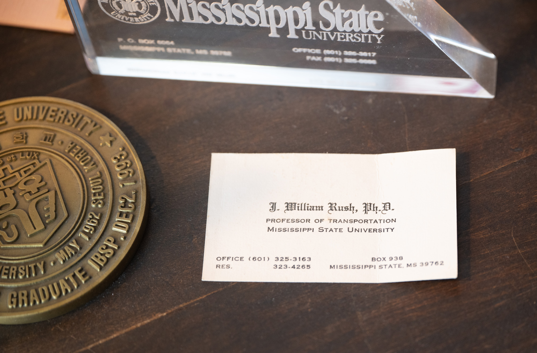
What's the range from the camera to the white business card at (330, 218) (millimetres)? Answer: 237
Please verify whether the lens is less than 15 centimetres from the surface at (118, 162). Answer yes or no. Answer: no
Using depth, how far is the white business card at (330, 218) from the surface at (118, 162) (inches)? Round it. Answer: 3
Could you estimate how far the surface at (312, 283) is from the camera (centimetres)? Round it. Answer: 23
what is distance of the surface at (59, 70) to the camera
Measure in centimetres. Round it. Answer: 27
